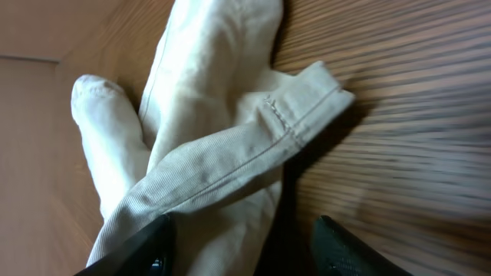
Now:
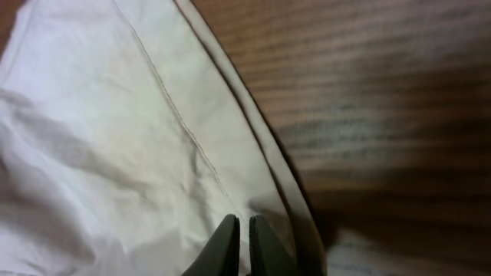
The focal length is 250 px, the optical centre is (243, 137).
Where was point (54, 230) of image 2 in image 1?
out of view
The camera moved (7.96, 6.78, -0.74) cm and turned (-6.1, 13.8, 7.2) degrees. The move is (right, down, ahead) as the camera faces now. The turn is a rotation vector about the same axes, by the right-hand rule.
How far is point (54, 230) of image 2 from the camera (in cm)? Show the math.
In image 1: out of view, so can't triangulate
Depth ≈ 22.1 cm
